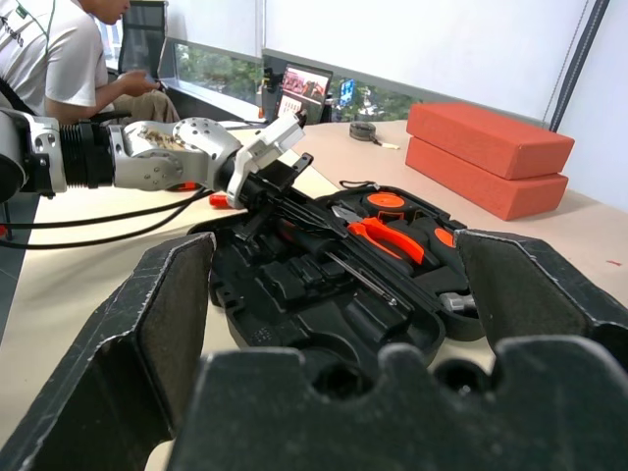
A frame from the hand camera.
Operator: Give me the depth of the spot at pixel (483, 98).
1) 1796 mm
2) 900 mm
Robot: 2) 900 mm
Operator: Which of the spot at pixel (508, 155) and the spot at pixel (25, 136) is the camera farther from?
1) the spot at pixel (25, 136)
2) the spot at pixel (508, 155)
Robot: 2) the spot at pixel (508, 155)
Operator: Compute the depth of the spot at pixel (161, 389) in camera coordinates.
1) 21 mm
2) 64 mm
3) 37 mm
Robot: 2) 64 mm
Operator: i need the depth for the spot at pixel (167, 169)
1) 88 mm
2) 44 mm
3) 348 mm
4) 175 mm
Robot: 3) 348 mm
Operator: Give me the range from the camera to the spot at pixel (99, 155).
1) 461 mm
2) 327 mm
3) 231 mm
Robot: 2) 327 mm
